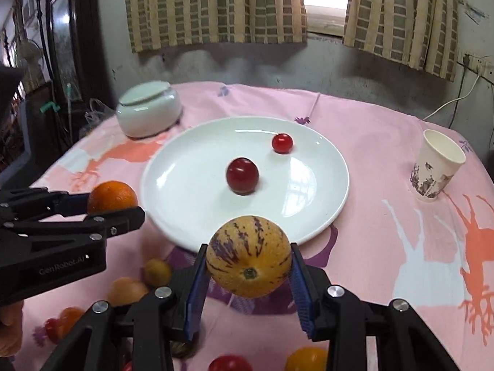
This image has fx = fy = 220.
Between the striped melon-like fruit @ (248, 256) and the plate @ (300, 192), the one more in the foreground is the striped melon-like fruit.
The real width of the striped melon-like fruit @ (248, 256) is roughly 4 cm.
